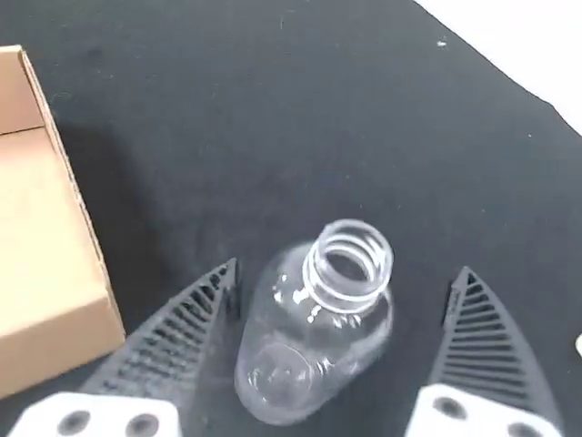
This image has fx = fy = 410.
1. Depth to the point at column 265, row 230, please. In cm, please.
24 centimeters
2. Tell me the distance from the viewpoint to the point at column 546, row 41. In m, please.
0.39 meters
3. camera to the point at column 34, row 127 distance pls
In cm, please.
25 centimeters
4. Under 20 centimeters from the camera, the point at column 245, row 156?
no
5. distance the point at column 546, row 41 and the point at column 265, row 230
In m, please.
0.35 meters
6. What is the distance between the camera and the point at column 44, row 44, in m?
0.29 meters
